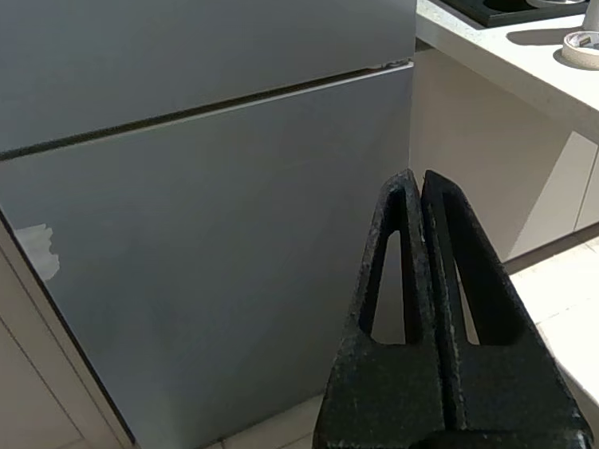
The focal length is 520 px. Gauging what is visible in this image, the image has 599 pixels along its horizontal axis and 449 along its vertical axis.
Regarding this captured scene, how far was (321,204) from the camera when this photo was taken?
0.841 meters

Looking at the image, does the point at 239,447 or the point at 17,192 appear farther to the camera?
the point at 239,447

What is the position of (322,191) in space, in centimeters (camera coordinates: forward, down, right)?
(82.5, -5.3, 4.0)

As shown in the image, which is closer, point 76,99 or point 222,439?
point 76,99

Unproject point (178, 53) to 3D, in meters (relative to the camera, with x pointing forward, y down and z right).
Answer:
(0.624, -0.200, -0.138)

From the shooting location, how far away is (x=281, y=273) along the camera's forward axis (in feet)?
2.934

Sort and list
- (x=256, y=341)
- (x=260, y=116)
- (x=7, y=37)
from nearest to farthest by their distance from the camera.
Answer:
(x=7, y=37) → (x=260, y=116) → (x=256, y=341)

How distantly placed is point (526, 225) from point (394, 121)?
631 mm

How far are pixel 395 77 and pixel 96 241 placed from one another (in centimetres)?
47.1

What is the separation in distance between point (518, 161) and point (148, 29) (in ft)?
2.675

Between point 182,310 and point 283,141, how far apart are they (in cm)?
32.1

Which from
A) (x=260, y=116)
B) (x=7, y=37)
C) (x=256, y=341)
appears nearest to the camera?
(x=7, y=37)

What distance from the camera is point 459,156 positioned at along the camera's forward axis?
100.6cm

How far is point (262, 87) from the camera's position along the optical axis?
0.686 meters

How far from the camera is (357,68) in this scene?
28.34 inches

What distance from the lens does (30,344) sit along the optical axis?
0.887m

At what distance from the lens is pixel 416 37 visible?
0.803 meters

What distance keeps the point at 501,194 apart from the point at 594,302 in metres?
0.442

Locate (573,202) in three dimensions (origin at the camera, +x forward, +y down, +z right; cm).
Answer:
(125.7, -5.7, 71.0)

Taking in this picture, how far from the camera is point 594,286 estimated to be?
1300mm

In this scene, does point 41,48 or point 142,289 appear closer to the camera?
point 41,48

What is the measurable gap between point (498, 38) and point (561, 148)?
559 millimetres

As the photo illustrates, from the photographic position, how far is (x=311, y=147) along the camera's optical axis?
768mm
